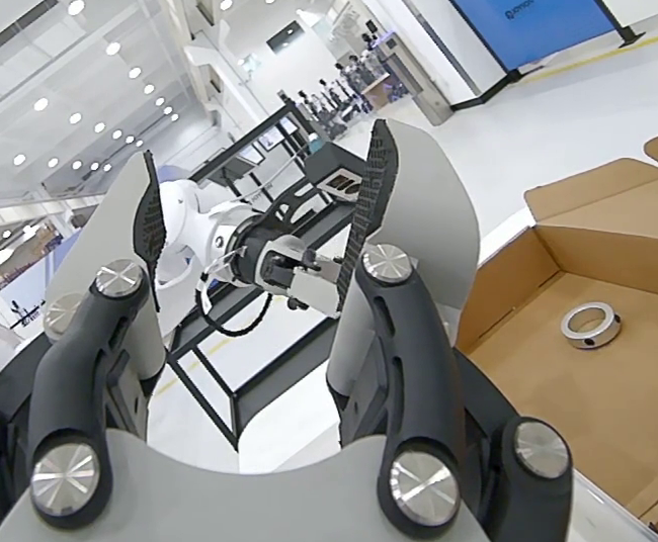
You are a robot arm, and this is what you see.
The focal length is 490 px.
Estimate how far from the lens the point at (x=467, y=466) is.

Roughly 79 mm.

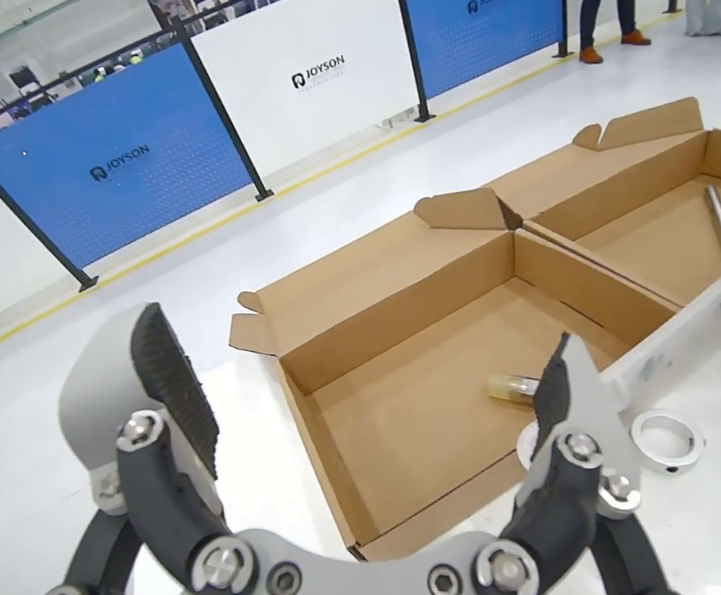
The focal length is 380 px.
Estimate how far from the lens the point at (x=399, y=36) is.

Roughly 2963 mm.

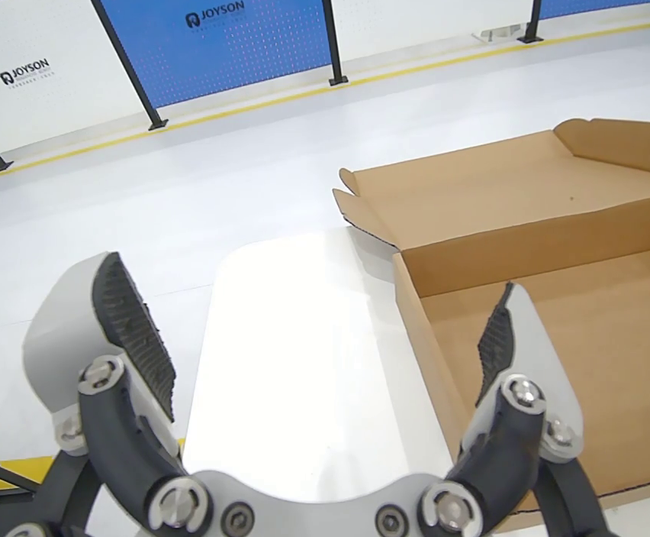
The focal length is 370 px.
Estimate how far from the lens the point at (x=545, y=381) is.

Roughly 89 mm.

